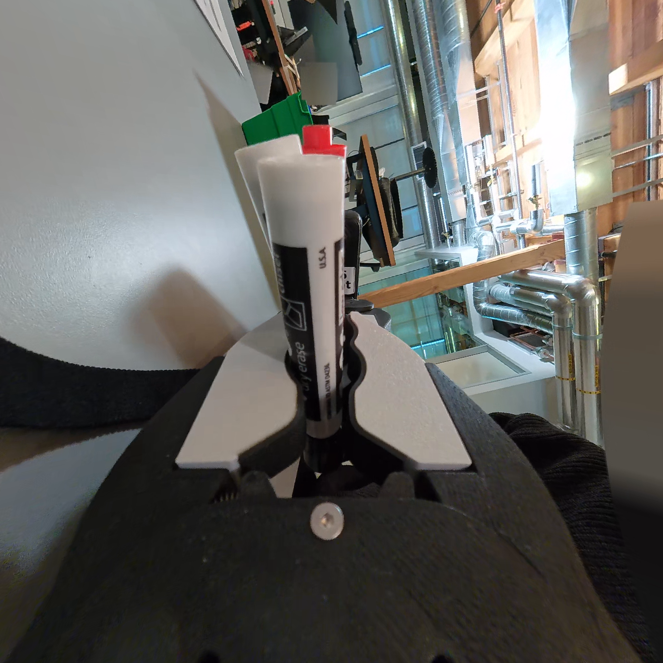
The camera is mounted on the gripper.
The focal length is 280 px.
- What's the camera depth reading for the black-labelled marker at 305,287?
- 2.8 in.
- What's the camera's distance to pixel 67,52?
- 5.2 in.
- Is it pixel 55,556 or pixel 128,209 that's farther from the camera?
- Pixel 128,209.
